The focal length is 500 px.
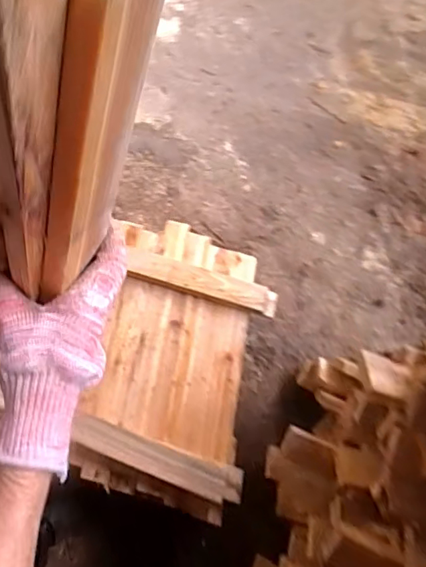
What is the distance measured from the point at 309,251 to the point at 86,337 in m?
1.13

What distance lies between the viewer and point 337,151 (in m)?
1.51

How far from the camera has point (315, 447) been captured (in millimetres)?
1050

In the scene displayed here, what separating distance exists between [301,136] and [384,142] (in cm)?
22.9

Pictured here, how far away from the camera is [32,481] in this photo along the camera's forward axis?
1.066 feet

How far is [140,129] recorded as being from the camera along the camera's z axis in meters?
1.38

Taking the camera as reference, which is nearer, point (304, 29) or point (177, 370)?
point (177, 370)

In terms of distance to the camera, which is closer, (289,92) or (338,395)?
(338,395)

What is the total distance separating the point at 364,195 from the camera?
1.50m

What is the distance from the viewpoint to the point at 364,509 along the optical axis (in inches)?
40.11

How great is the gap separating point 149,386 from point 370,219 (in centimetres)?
78.0

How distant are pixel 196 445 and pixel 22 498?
0.80m

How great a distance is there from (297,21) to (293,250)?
77.0cm

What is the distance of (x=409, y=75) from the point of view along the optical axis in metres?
1.62

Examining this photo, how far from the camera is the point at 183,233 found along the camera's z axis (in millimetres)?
1157

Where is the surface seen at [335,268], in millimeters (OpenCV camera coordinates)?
(304, -59, 1442)

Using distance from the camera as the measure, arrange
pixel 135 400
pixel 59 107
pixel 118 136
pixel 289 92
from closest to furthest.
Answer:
1. pixel 59 107
2. pixel 118 136
3. pixel 135 400
4. pixel 289 92

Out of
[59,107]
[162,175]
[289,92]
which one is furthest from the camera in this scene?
[289,92]

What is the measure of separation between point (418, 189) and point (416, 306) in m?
0.32

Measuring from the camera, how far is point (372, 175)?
1516mm

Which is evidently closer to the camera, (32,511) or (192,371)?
(32,511)

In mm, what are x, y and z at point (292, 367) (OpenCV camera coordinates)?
(173, 179, 1360)

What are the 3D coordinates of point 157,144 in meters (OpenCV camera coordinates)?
(-0.154, -0.397, 1.386)
